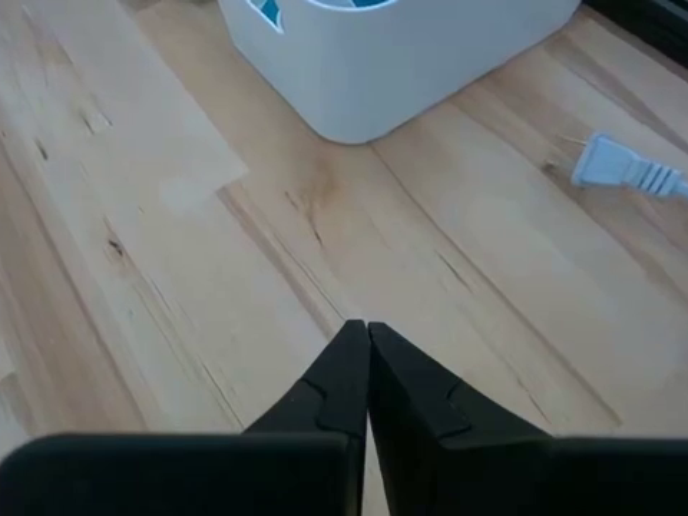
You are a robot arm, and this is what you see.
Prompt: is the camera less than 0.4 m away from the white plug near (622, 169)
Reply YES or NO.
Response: YES.

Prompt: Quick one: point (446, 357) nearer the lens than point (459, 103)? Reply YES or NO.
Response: YES.

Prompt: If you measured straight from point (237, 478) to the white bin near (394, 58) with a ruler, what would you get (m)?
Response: Approx. 0.186 m.

